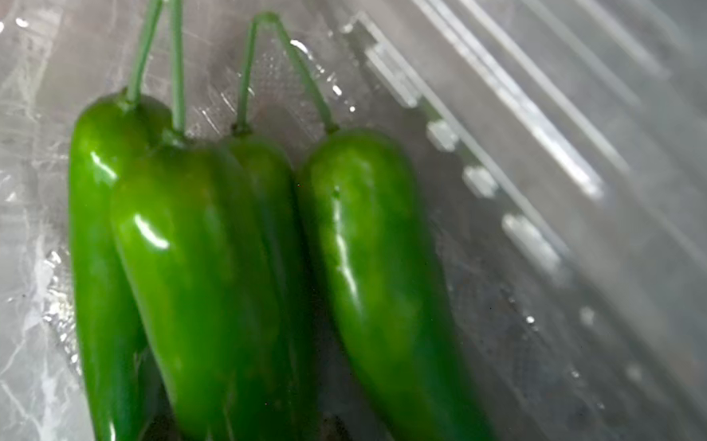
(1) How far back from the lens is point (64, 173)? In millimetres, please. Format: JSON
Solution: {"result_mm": 132}
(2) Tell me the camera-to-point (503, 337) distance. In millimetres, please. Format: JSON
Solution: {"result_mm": 117}
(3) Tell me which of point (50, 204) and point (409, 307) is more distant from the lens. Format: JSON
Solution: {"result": "point (50, 204)"}
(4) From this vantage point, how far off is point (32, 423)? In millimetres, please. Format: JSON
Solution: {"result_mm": 140}
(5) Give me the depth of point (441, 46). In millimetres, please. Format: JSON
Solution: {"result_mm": 113}
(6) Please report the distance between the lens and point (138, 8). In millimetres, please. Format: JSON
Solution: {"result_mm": 123}
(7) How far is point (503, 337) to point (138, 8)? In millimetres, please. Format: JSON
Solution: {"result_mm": 108}
